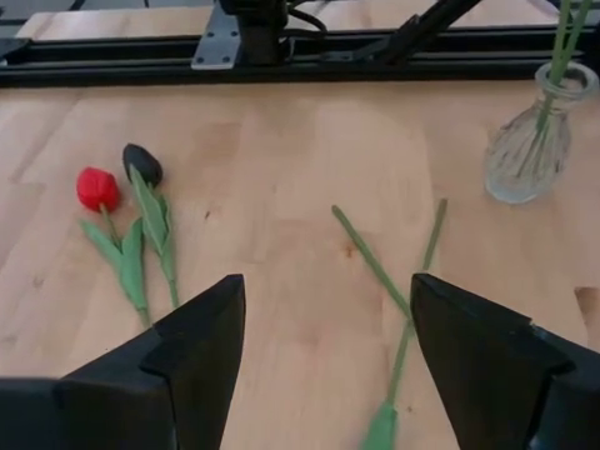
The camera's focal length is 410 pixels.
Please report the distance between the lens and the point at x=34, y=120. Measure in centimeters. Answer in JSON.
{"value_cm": 46.4}

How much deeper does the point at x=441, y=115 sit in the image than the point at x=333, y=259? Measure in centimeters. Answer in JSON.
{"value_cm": 8.8}

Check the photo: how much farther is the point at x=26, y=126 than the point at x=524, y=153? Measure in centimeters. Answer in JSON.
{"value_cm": 14.2}

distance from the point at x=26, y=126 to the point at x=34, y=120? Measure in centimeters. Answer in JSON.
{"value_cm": 1.2}

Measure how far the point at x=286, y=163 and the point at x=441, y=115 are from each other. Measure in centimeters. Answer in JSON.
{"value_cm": 17.0}

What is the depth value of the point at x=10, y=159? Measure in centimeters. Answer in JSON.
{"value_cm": 42.9}

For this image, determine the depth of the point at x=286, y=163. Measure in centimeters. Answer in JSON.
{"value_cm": 39.9}

